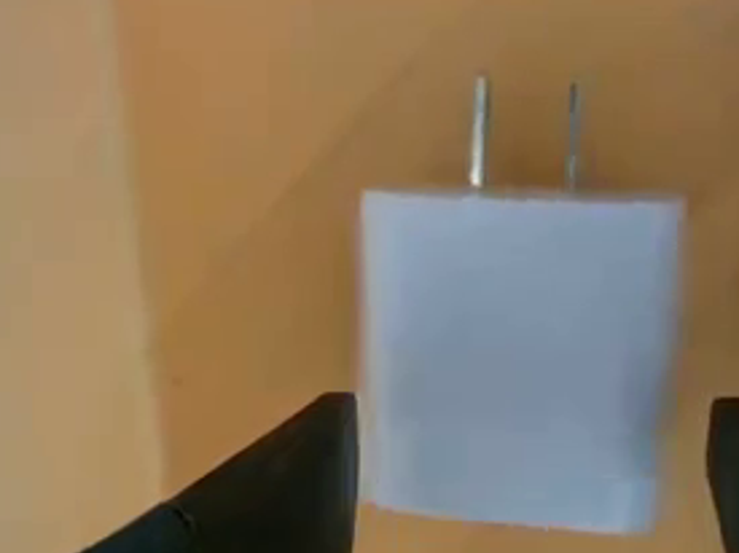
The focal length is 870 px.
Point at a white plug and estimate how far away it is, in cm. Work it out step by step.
Pixel: (517, 283)
Edges: (361, 294), (675, 313)
Size in pixels = √((675 − 361)² + (313 − 294)²) = 315 px
Real size ≈ 3.6 cm
Distance = focal length × real size ÷ size in pixels = 870 × 3.6 ÷ 315 = 9.9 cm
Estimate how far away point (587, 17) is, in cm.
12.8
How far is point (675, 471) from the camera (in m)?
0.137
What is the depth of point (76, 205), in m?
0.142
